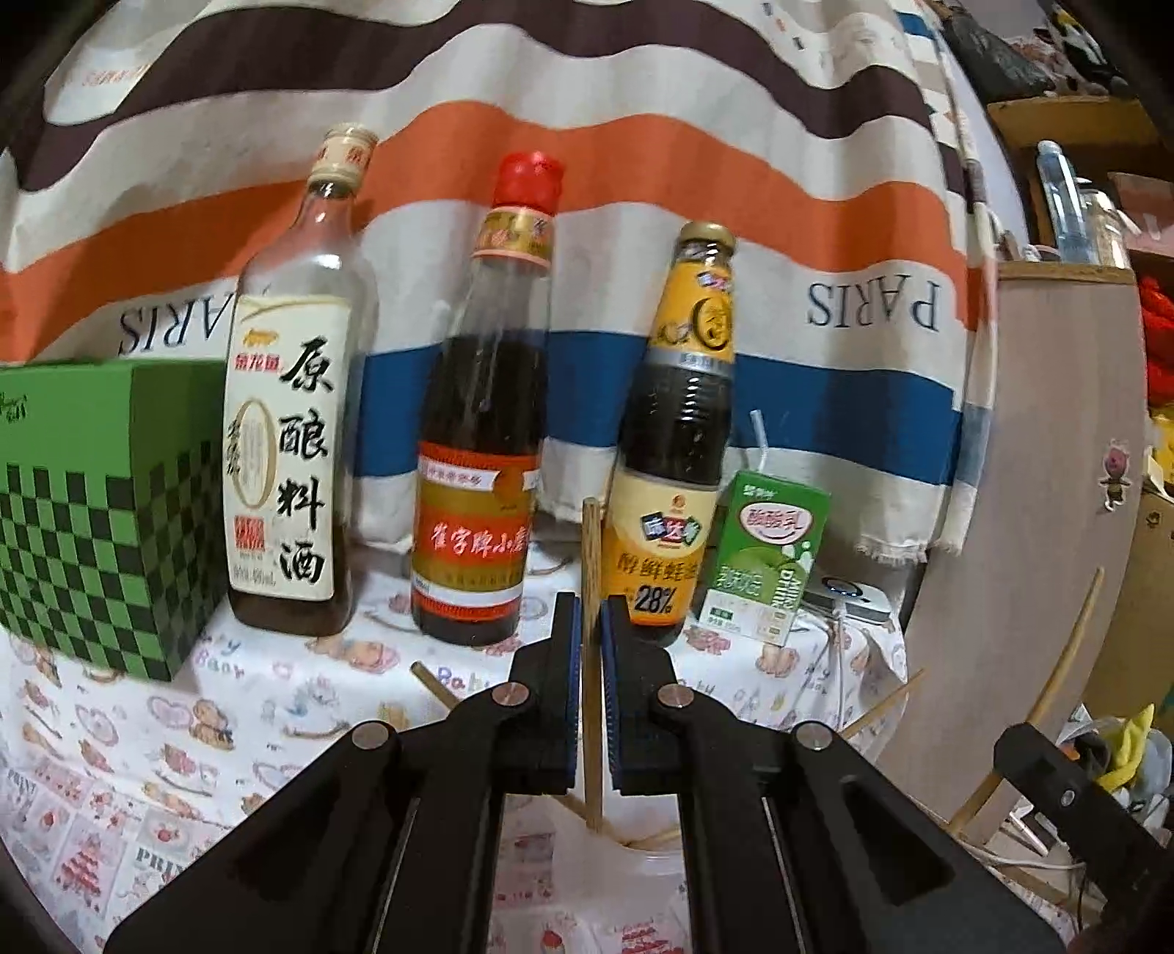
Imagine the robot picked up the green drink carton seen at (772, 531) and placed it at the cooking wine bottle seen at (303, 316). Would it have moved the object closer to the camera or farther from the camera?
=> closer
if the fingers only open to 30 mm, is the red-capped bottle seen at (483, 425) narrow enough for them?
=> no
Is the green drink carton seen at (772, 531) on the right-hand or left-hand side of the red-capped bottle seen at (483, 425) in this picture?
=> right
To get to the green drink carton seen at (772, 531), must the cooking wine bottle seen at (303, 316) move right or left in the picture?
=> right
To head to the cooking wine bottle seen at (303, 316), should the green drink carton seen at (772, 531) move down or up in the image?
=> up
